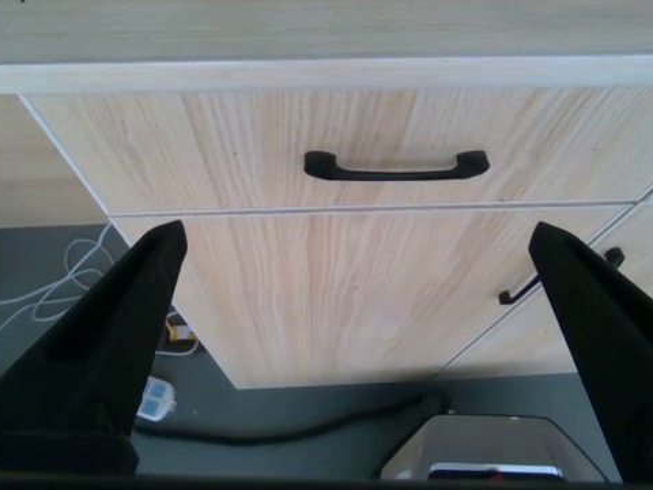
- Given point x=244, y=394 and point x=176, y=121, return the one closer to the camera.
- Point x=176, y=121
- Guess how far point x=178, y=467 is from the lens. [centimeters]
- 93.6 cm
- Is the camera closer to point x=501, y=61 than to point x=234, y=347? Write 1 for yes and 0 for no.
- 1
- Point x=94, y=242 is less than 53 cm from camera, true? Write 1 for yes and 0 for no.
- 0
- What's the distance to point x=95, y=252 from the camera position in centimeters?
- 112.9 cm
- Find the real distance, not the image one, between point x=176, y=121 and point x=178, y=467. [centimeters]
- 88.0 cm
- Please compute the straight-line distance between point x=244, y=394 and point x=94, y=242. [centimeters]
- 53.7 cm
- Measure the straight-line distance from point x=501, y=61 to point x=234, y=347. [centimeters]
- 55.5 cm
